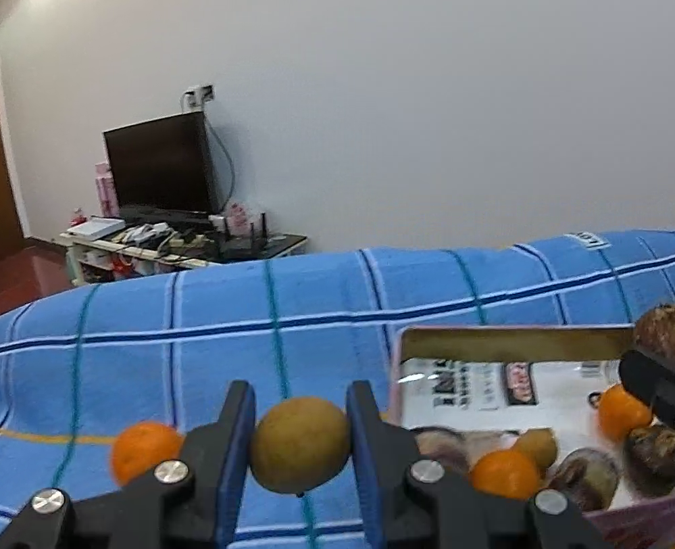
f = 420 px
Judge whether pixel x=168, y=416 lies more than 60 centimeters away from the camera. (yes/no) no
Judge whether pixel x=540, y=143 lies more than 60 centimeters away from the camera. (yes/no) yes
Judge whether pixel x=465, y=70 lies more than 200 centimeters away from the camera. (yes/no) no
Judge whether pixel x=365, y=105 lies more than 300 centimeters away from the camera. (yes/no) no
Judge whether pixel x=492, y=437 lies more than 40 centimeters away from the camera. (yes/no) no
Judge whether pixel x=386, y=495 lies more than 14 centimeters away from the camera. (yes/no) no
